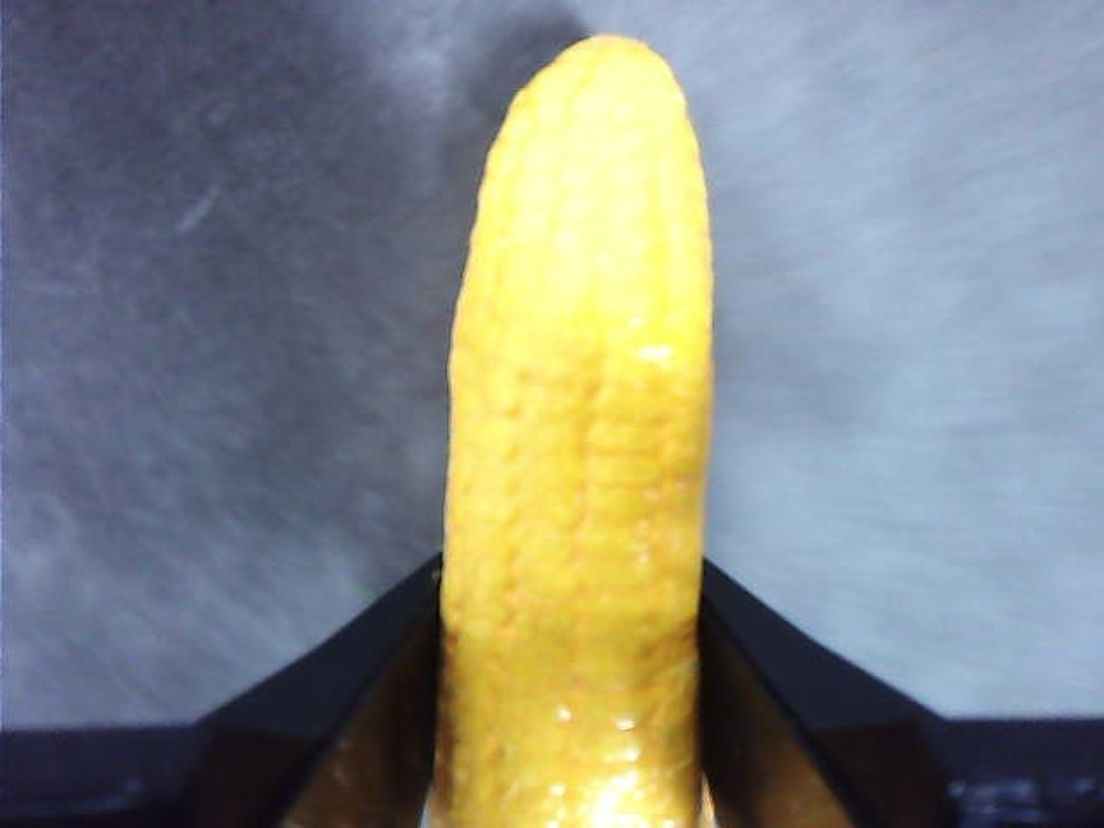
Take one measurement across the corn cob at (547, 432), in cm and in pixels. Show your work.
True size ≈ 3.5 cm
Edges: (451, 432), (709, 432)
Apparent size = 709 - 451 = 258 px
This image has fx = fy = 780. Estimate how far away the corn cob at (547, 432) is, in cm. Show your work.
Distance = focal length · true size / apparent size = 780 · 3.5 / 258 = 10.6 cm
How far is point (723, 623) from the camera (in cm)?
9.6
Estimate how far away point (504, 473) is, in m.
0.099
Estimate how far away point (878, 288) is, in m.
0.155
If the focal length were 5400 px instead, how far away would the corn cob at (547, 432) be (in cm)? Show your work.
Distance = focal length · true size / apparent size = 5400 · 3.5 / 258 = 73.3 cm
